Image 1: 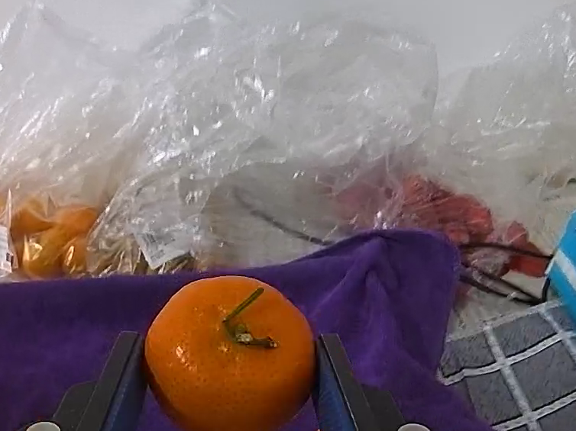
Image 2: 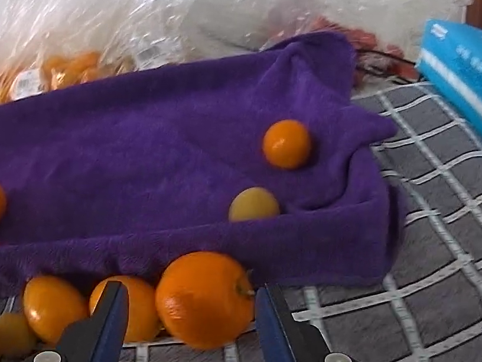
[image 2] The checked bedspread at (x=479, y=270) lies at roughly 0.145 m from the camera.
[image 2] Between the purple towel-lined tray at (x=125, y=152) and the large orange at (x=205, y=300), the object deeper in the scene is the purple towel-lined tray.
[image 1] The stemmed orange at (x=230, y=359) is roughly 0.040 m across.
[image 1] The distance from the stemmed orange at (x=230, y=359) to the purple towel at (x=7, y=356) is 0.245 m.
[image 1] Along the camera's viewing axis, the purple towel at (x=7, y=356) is 0.285 m out.
